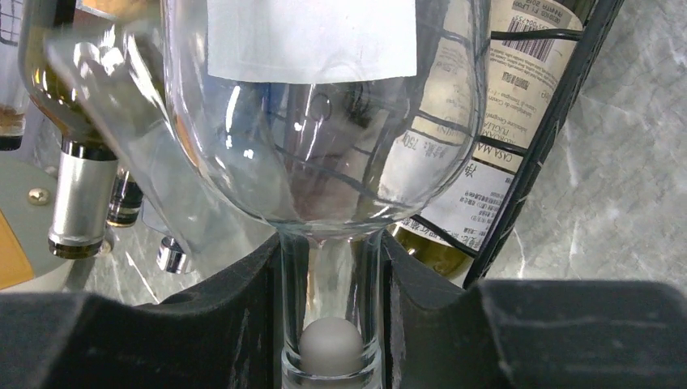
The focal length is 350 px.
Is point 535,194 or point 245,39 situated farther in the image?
point 535,194

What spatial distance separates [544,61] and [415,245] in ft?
0.355

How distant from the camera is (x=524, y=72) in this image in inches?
6.41

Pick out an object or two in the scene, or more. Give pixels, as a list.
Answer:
- clear glass wine bottle [324, 122]

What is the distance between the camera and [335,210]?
109 mm

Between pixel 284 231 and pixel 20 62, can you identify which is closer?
pixel 284 231

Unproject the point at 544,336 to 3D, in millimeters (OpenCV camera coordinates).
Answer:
(17, 13, 31)

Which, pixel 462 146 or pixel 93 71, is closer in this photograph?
pixel 462 146

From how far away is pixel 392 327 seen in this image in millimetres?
88

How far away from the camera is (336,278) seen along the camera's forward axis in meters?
0.118

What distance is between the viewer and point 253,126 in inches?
4.08

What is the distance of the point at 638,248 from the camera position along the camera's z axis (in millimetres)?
209

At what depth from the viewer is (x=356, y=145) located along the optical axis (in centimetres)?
10.5

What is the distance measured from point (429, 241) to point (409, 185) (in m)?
0.081

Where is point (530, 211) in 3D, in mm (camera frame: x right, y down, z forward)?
(121, 13, 235)

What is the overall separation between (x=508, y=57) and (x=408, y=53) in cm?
8.6

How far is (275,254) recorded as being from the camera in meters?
0.110

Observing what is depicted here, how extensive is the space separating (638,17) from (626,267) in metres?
0.148
